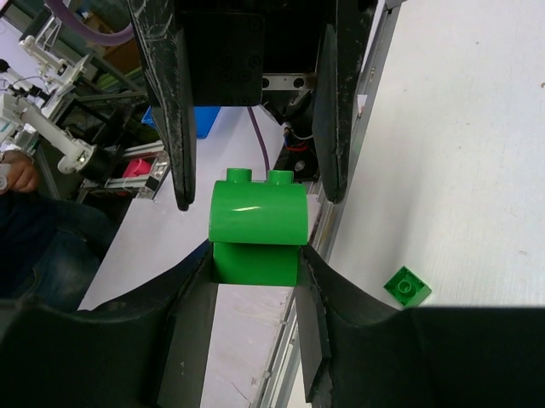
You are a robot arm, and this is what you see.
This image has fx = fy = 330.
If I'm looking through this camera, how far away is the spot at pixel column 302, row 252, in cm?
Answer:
12.6
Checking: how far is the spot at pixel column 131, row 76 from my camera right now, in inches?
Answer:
173.3
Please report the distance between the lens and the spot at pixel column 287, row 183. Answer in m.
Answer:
0.120
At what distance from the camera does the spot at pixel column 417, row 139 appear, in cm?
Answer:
43.6
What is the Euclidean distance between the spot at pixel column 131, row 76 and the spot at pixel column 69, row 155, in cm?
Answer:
393.4
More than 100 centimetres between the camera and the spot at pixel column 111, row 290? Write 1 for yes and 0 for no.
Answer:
0
